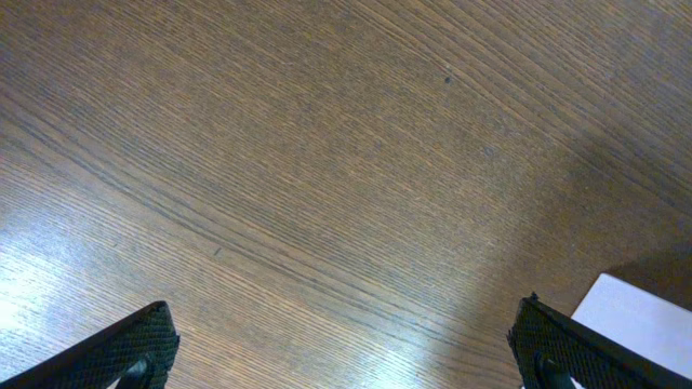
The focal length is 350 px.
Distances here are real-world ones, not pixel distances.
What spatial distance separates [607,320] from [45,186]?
35.6 cm

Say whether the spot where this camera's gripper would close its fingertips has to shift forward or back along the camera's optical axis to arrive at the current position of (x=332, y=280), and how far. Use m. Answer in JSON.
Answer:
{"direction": "forward", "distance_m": 0.135}

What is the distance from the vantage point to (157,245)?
0.218 metres

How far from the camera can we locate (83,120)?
0.671 ft

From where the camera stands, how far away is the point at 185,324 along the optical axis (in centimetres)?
22.6

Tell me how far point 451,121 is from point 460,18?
2.46 inches

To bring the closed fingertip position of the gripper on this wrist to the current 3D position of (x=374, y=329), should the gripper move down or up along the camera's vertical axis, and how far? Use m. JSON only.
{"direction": "down", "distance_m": 0.057}

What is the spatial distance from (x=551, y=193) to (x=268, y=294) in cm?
20.0

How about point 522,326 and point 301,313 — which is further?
point 301,313

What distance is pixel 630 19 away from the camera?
0.224 meters

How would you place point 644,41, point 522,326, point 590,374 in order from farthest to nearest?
point 644,41, point 522,326, point 590,374

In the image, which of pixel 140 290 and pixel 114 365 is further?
pixel 140 290

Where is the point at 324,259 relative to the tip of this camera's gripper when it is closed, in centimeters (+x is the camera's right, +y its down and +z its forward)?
(-1.4, 0.8, 13.3)

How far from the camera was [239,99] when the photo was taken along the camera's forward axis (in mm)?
210

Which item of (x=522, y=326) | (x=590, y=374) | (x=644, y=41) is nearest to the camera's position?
(x=590, y=374)

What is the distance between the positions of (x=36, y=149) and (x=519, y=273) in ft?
1.033

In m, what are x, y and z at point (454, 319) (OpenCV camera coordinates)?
(0.074, 0.086, 0.242)

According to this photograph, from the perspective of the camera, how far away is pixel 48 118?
20.3 centimetres

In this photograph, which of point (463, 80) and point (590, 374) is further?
point (463, 80)

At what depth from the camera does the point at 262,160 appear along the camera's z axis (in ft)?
0.709

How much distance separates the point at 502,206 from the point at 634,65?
0.414ft

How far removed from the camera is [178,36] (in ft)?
0.665

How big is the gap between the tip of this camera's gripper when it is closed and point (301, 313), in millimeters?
147

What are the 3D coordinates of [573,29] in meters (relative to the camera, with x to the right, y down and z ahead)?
(0.144, -0.106, 0.221)

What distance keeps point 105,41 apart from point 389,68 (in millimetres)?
166

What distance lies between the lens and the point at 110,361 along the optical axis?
0.070 m

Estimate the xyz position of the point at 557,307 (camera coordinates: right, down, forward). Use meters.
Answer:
(0.149, 0.080, 0.247)
